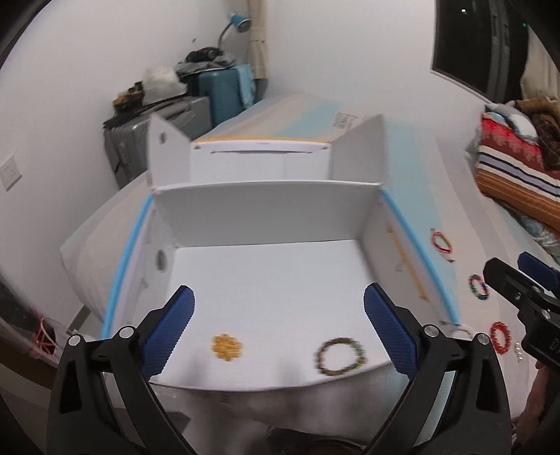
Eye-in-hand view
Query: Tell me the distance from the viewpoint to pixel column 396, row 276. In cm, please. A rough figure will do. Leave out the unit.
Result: 26
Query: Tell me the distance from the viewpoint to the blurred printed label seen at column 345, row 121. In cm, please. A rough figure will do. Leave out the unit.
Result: 91
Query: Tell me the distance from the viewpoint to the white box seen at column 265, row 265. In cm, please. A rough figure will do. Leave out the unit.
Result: 33
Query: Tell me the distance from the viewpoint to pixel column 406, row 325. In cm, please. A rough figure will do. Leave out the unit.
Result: 7
